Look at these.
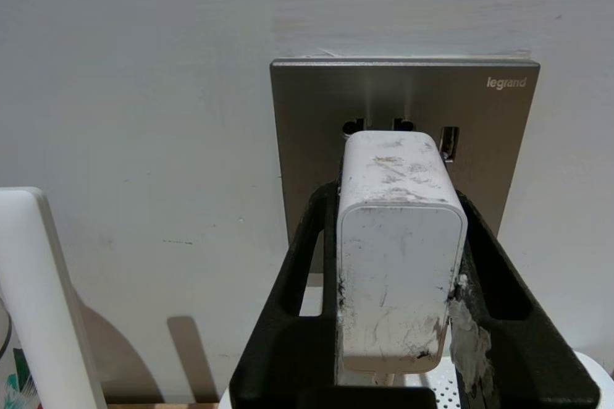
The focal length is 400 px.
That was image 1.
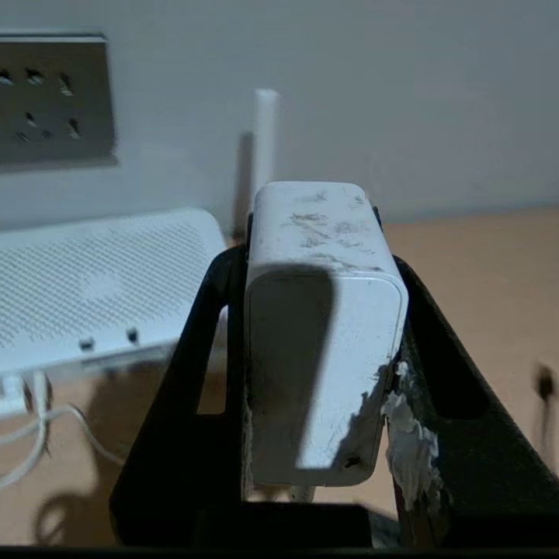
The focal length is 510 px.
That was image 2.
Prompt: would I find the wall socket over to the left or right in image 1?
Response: right

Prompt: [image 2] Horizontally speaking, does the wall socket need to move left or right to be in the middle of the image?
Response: right

